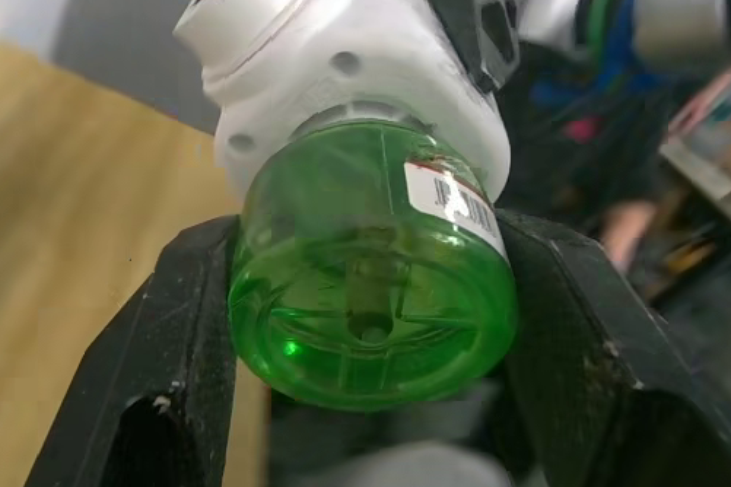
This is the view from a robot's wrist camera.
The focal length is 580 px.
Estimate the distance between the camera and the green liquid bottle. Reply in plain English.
Around 3.2in.
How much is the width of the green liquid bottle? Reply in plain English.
1.5in or so.
